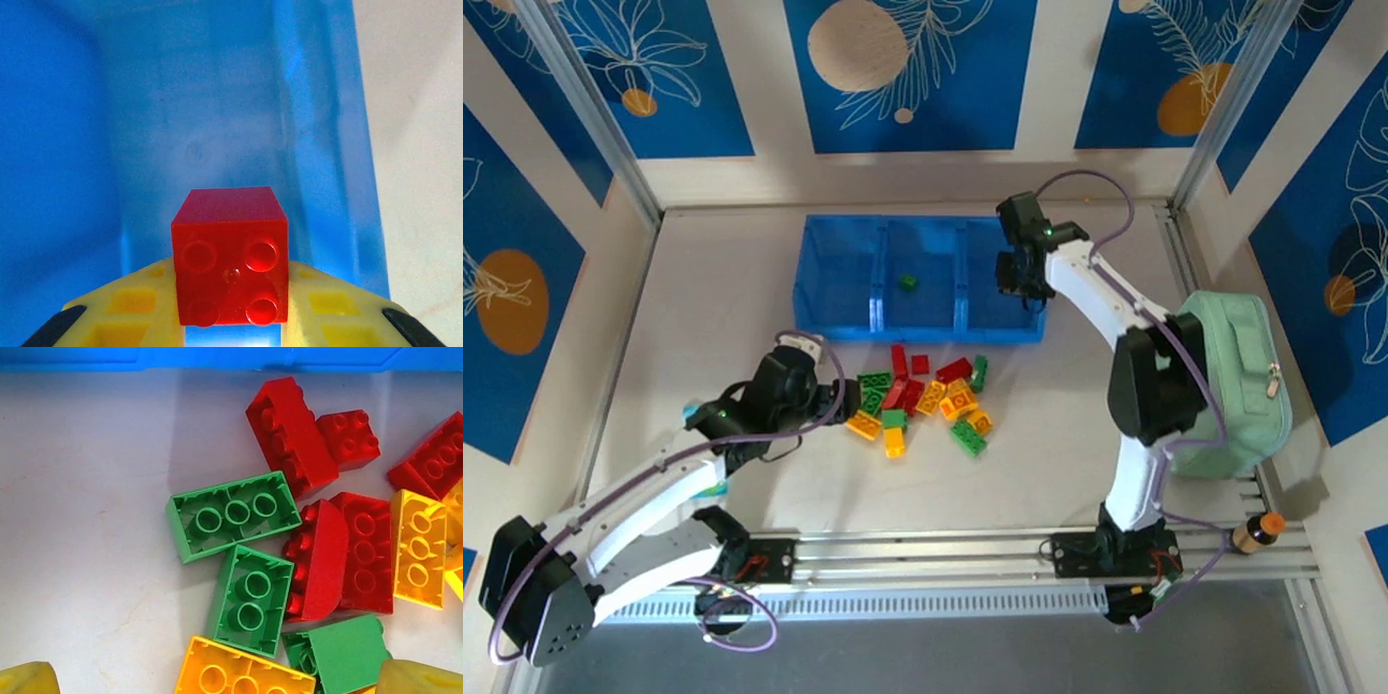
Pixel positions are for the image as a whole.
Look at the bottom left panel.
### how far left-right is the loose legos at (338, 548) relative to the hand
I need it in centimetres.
Something like 6.2 cm to the right.

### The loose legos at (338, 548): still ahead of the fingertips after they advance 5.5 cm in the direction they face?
Yes

